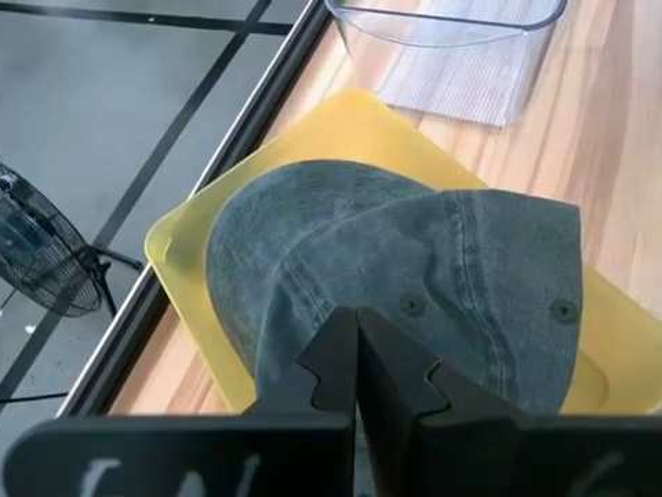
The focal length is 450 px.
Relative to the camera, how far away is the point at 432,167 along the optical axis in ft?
0.98

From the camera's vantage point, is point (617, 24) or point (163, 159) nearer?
point (617, 24)

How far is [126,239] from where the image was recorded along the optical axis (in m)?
1.53

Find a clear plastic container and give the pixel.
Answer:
[450, 40]

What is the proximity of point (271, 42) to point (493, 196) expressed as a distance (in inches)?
74.71

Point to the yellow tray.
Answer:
[181,242]

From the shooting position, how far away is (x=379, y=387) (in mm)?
76

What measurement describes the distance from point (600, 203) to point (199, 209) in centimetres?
27.3

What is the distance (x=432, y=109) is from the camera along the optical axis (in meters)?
0.38

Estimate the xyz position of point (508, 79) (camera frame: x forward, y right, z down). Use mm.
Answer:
(373, 146, -140)

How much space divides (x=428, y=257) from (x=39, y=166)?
2.11 metres

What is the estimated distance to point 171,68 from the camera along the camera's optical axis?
76.92 inches

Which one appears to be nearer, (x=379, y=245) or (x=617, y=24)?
(x=379, y=245)

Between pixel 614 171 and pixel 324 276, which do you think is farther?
pixel 614 171

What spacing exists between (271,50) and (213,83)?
277mm

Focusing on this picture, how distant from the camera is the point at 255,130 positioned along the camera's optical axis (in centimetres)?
40.0

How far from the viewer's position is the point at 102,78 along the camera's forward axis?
2.04m

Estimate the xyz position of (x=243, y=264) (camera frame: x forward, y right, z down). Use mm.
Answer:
(256, -51, 9)

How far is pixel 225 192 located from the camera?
30.3cm
